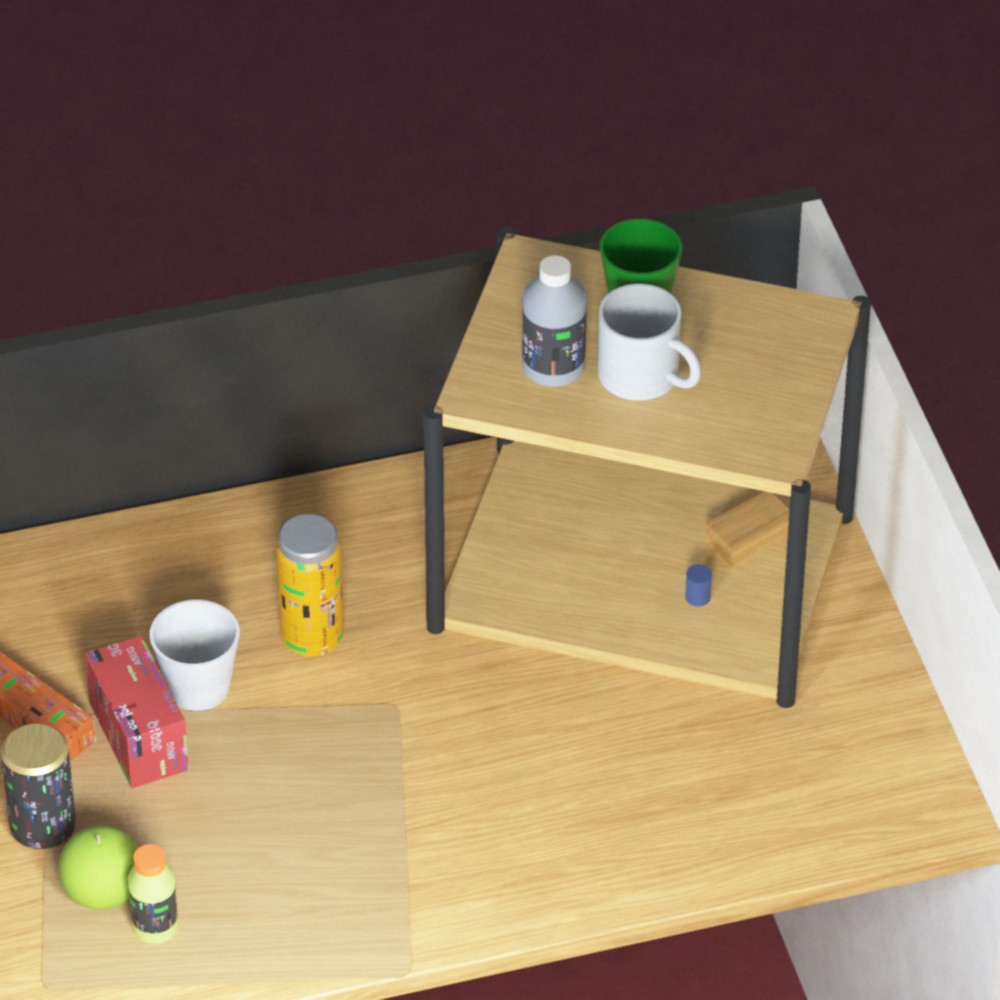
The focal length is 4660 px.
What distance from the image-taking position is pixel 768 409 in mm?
4592

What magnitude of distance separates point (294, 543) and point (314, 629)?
0.111 meters

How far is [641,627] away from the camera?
15.733ft

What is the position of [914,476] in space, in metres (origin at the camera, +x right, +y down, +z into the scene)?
(0.417, -0.024, 4.683)

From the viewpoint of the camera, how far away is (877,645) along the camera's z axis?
4.801 metres

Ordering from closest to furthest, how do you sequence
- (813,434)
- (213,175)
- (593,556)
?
(813,434), (593,556), (213,175)

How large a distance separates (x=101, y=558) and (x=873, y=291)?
1829 mm

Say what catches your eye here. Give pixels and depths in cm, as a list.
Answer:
- mug [642,343]: 454.4 cm
- can [38,786]: 453.3 cm

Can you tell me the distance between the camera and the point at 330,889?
457.4 centimetres

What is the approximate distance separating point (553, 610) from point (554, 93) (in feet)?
6.609

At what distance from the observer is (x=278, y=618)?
15.830 feet

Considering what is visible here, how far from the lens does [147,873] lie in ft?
14.636

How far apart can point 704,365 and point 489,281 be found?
0.246m

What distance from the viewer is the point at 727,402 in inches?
181.06

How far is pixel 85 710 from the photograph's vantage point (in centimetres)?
473.7

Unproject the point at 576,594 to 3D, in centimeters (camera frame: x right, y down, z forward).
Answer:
(7.9, 9.8, 482.7)

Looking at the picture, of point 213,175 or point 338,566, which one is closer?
point 338,566

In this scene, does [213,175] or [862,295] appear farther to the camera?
[213,175]
